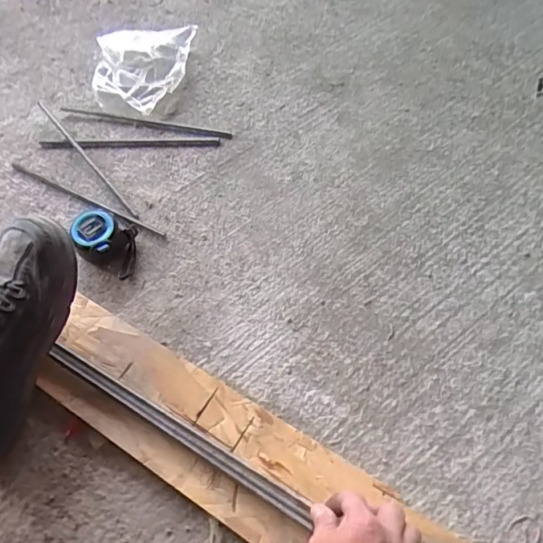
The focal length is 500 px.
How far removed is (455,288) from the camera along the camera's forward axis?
0.589m

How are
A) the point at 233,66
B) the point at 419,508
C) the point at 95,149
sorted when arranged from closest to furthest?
the point at 419,508
the point at 95,149
the point at 233,66

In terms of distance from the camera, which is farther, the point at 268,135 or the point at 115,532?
the point at 268,135

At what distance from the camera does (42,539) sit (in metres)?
0.485

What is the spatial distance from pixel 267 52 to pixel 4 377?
62.7cm

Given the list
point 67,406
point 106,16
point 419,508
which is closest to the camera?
point 419,508

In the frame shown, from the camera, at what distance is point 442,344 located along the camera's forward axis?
1.831ft

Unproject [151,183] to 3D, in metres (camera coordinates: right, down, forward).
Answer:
(-0.165, -0.121, 0.691)

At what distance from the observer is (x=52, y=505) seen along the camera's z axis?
499mm

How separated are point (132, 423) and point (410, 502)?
285 mm

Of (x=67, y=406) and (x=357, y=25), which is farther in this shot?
(x=357, y=25)

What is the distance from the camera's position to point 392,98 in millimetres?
758

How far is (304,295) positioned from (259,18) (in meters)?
0.540

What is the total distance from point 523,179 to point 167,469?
56.0 centimetres

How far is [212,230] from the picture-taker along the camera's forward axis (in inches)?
25.56

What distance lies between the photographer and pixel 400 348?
0.559 metres

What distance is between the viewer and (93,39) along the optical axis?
841 mm

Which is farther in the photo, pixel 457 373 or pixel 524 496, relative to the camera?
pixel 457 373

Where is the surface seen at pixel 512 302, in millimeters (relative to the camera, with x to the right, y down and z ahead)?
(277, 35, 578)

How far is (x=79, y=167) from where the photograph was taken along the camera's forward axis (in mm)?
713

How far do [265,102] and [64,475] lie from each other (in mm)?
561

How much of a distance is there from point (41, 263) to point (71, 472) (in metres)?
0.216

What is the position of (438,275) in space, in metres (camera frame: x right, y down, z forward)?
(0.198, 0.004, 0.600)
